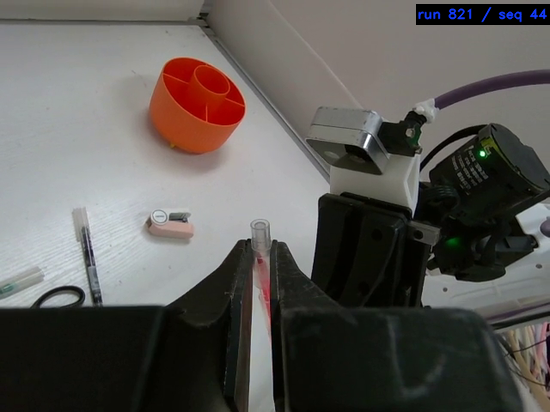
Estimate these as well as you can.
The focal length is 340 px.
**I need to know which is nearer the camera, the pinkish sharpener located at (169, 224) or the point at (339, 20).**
pinkish sharpener located at (169, 224)

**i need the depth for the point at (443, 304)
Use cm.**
48.6

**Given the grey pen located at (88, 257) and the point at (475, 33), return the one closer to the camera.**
grey pen located at (88, 257)

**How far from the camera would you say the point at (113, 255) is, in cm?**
43.4

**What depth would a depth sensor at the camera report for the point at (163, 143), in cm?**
57.2

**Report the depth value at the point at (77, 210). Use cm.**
43.6

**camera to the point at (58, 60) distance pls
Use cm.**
53.8

